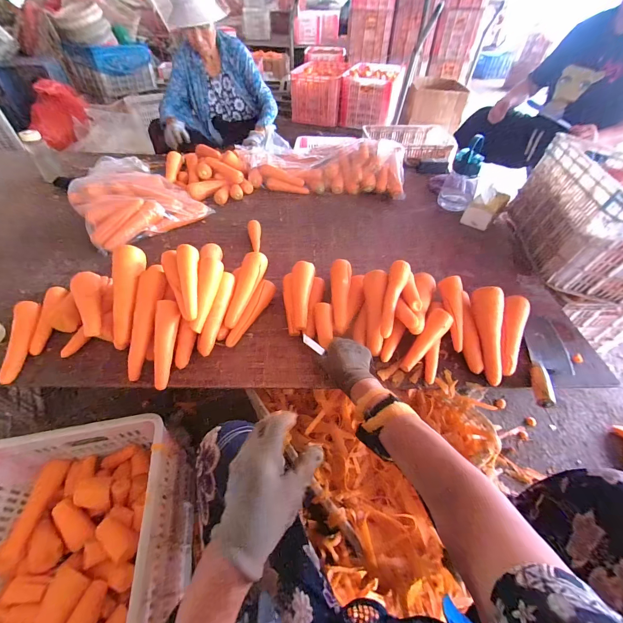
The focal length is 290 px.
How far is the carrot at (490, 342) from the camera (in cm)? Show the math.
Edges: (490, 286), (490, 385)
True span: about 21.4 cm
Apparent span = 385 - 286 = 99 px
Distance = focal length * true span / apparent span = 290 * 21.4 / 99 = 62.7 cm
